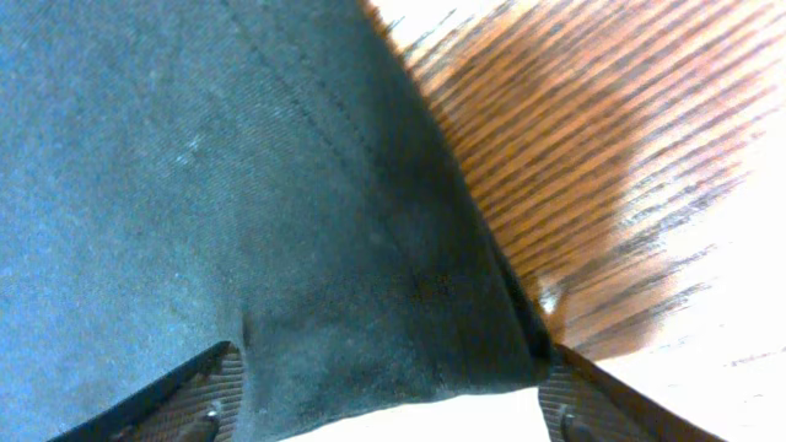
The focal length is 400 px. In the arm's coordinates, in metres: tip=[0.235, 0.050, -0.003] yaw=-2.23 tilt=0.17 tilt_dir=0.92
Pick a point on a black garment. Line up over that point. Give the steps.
Black garment: pixel (236, 204)
Spot straight below the gripper: (394, 340)
Error right in the picture ~ -0.040 m
Error up in the picture ~ 0.034 m
Picture right, in the arm's axes = (cos(yaw), sin(yaw)) = (cos(-2.23), sin(-2.23)) = (-0.612, -0.790)
Picture up, in the arm's axes = (-sin(yaw), cos(yaw)) = (0.790, -0.612)
Move = error right * picture right + error up * picture up = -0.040 * (-0.612, -0.790) + 0.034 * (0.790, -0.612) = (0.051, 0.011) m
Target = tip + move = (0.235, 0.050) + (0.051, 0.011) = (0.286, 0.061) m
Distance to move = sqrt(0.051**2 + 0.011**2) = 0.052 m
Lined up already (within 0.02 m)? 0.052 >= 0.02, so no
